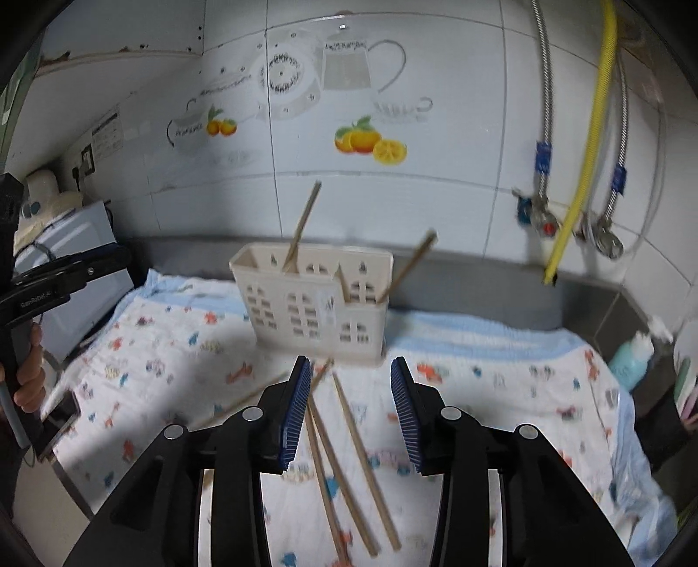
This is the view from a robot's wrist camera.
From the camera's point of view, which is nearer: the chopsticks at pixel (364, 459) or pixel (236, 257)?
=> the chopsticks at pixel (364, 459)
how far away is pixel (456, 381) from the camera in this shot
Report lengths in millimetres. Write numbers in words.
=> three hundred thirty millimetres
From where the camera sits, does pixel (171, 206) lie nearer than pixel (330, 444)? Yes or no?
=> no
